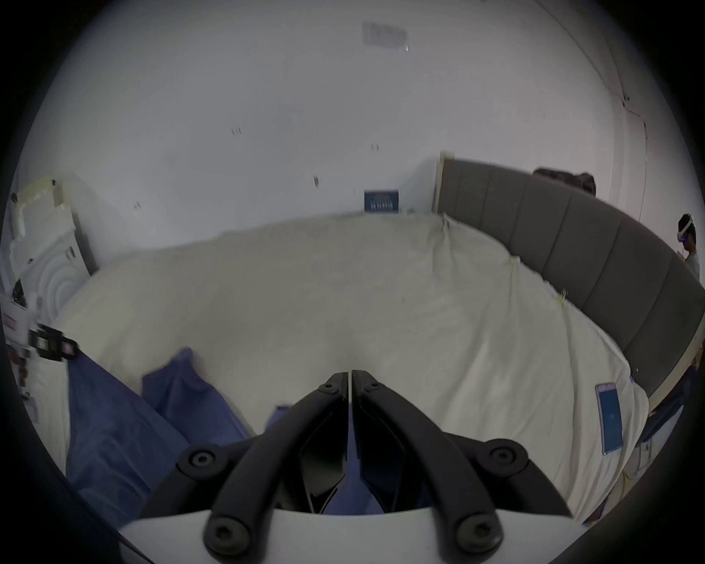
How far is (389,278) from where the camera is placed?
0.461 m

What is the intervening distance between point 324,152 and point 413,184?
46.8 cm

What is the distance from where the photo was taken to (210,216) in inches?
32.02

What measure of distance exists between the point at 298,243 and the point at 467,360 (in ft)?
1.772

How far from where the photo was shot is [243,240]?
2.230ft

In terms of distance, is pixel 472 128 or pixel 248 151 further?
pixel 472 128

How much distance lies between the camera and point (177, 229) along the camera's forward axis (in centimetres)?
78.8

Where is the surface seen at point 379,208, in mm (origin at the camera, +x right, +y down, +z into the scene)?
(133, -372, 995)

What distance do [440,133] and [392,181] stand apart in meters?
0.385

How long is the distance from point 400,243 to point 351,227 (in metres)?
0.196

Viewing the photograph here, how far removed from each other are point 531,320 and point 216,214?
1194 millimetres

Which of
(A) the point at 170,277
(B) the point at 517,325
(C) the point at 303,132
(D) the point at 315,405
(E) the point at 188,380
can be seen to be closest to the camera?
(D) the point at 315,405

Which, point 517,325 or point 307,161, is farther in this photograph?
point 307,161

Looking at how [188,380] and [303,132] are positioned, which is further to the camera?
[303,132]

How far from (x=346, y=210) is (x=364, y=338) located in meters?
0.775

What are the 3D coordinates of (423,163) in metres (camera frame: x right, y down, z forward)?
(0.355, -0.599, 0.909)

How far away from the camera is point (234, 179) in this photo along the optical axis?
76.0 centimetres

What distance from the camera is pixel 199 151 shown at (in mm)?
637

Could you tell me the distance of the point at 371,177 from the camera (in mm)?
906

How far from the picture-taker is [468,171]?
65.3 cm

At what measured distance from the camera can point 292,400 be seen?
0.243 m

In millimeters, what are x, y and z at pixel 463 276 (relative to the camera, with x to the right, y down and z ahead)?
(266, -14, 457)

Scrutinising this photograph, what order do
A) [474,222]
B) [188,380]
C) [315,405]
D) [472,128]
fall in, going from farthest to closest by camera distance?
1. [472,128]
2. [474,222]
3. [188,380]
4. [315,405]
